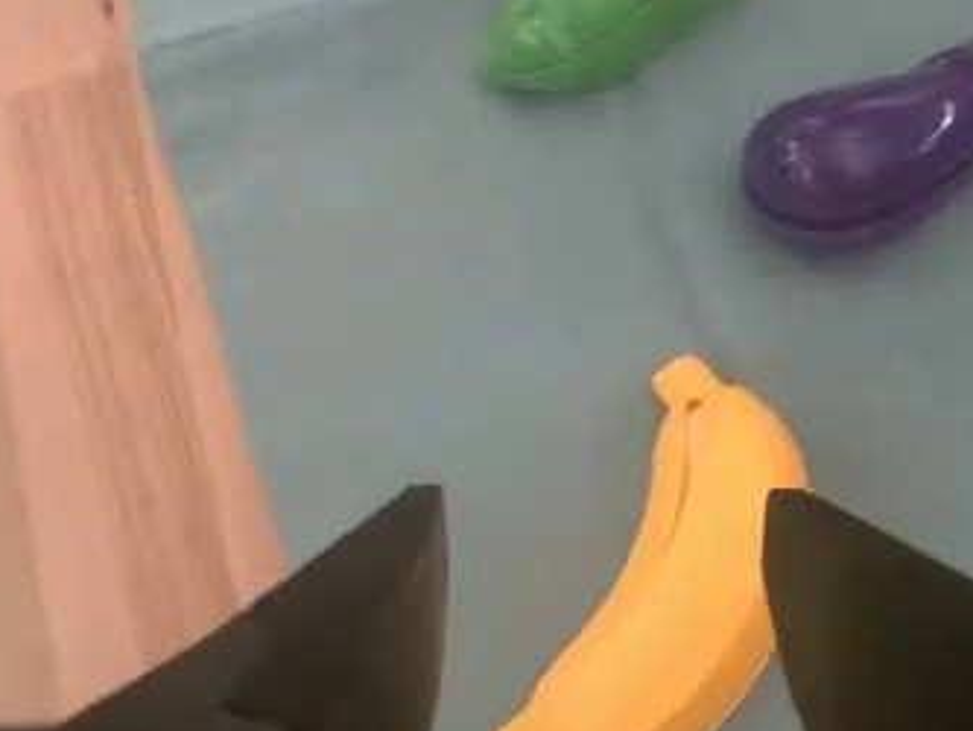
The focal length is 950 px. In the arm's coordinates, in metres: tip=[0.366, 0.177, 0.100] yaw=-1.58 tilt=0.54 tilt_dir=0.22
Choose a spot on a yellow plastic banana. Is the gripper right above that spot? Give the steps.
Yellow plastic banana: at (647, 624)
Where the gripper would land: (639, 541)
Error right in the picture ≈ 0.001 m
Error up in the picture ≈ -0.016 m
Picture right, in the arm's axes = (cos(yaw), sin(yaw)) = (cos(-1.58), sin(-1.58)) = (-0.009, -1.000)
Picture up, in the arm's axes = (-sin(yaw), cos(yaw)) = (1.000, -0.009)
Move = error right * picture right + error up * picture up = 0.001 * (-0.009, -1.000) + (-0.016) * (1.000, -0.009) = (-0.016, -0.001) m
Target = tip + move = (0.366, 0.177) + (-0.016, -0.001) = (0.350, 0.176) m
Distance to move = sqrt((-0.016)^2 + (-0.001)^2) = 0.016 m
Lined up (within 0.02 m)? 0.016 < 0.02, so yes
